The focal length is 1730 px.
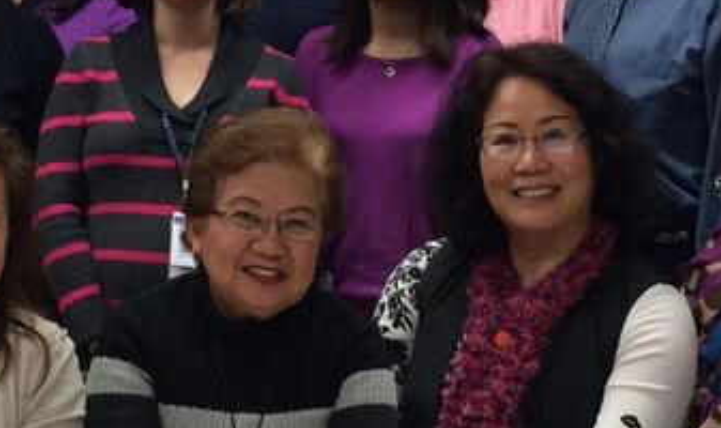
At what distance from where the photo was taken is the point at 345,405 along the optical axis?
90.1 inches

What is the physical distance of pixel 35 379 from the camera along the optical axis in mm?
2221

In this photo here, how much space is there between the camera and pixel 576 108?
8.35 feet

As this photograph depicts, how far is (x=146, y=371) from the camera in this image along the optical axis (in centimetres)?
229

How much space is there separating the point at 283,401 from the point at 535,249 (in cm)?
52

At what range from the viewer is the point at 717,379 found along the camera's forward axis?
8.20 ft

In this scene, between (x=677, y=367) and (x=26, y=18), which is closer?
(x=677, y=367)

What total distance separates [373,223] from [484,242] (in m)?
0.39

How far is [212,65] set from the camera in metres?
2.96

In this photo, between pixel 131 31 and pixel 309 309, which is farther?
pixel 131 31

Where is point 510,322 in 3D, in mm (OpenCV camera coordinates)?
(215, 156, 2534)

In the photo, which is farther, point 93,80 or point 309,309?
point 93,80

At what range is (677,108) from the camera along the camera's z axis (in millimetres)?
3111

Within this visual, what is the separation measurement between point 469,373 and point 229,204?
0.47 metres

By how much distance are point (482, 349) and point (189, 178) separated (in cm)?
51

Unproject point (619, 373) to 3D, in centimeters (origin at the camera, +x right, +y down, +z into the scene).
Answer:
(36, 22, 245)

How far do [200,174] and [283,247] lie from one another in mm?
159

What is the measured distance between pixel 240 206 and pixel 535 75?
1.74 ft

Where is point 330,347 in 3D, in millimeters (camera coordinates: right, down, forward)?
(-40, 178, 2313)

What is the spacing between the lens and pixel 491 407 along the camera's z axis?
8.13 feet

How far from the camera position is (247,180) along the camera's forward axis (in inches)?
89.8
